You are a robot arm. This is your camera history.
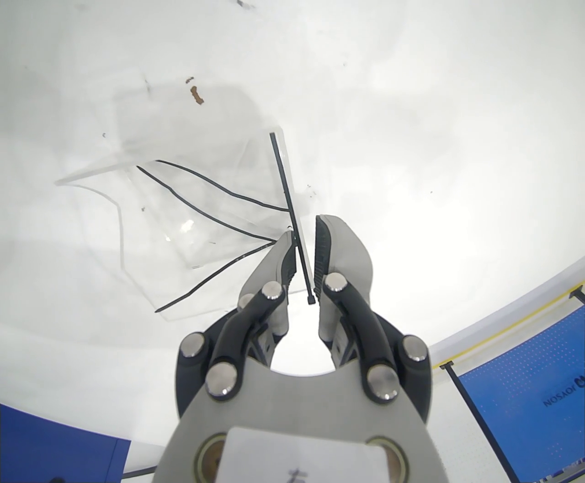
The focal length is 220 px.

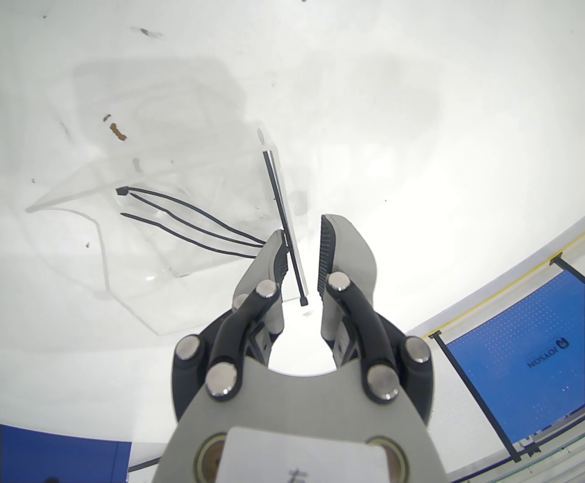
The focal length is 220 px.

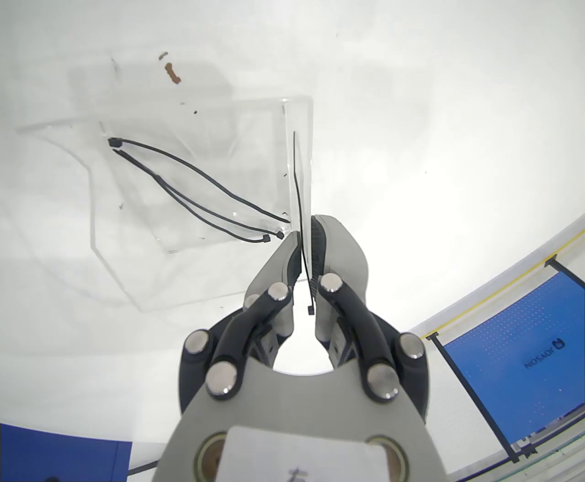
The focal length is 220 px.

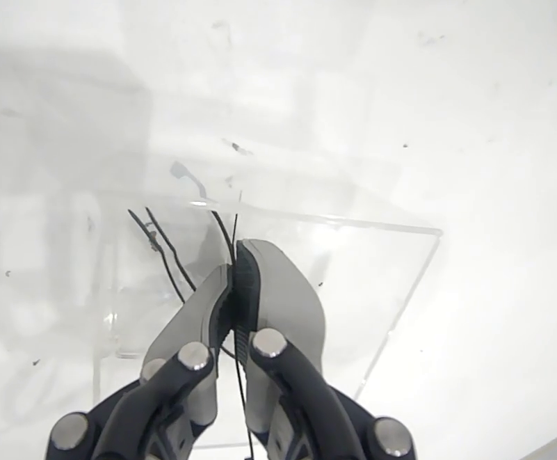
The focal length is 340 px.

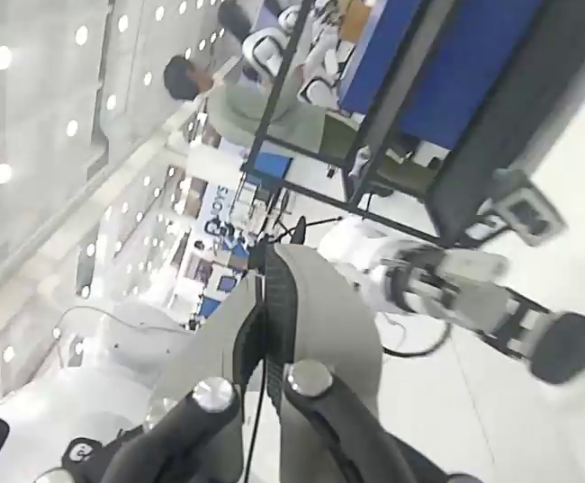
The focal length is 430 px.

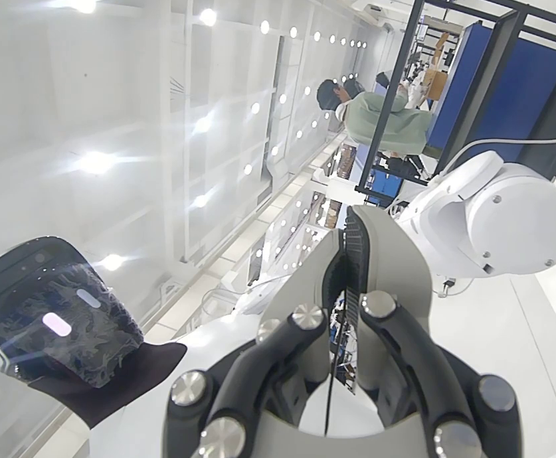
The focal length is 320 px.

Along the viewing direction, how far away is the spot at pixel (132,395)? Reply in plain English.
0.454 m from the camera.
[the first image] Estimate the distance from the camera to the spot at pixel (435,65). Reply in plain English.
Depth: 0.122 m.
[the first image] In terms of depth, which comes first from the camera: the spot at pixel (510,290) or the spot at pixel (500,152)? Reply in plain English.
I'd say the spot at pixel (500,152).
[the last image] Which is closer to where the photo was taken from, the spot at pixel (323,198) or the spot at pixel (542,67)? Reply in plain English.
It looks like the spot at pixel (542,67) is nearer.
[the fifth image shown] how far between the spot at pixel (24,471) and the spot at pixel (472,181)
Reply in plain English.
Best guess: 1.475 m.
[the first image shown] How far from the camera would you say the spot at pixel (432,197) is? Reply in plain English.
Its depth is about 0.162 m.
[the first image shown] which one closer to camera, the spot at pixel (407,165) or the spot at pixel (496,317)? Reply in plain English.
Going with the spot at pixel (407,165).
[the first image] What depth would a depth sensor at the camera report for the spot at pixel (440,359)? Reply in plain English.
The spot at pixel (440,359) sits about 2.183 m away.
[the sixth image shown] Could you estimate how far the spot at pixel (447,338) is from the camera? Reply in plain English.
Maybe 2.486 m.
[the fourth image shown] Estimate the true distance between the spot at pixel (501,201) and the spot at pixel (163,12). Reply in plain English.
Roughly 0.155 m in a straight line.
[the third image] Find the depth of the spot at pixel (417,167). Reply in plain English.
Roughly 0.161 m.
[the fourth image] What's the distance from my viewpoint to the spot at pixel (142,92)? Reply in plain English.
The camera is 0.094 m from the spot at pixel (142,92).
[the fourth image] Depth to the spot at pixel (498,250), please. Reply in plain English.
It's roughly 0.176 m from the lens.
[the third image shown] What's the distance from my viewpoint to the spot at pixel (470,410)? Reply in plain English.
Estimated at 1.921 m.
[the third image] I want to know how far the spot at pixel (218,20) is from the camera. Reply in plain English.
Estimated at 0.108 m.
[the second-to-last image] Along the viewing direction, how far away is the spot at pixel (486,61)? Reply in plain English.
The camera is 1.592 m from the spot at pixel (486,61).
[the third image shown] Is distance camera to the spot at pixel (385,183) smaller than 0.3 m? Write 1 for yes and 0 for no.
1
